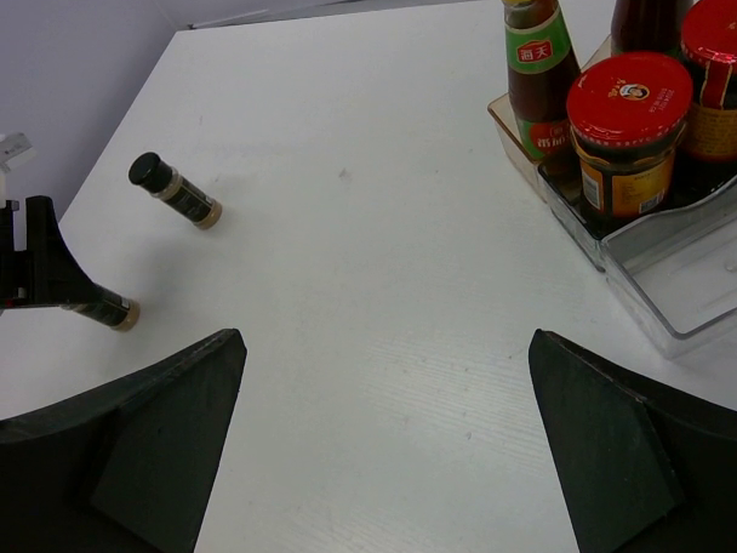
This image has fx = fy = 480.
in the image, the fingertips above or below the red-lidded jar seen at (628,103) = below
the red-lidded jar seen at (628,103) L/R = right
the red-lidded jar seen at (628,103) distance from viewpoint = 26.7 cm
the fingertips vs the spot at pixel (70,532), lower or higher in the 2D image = higher
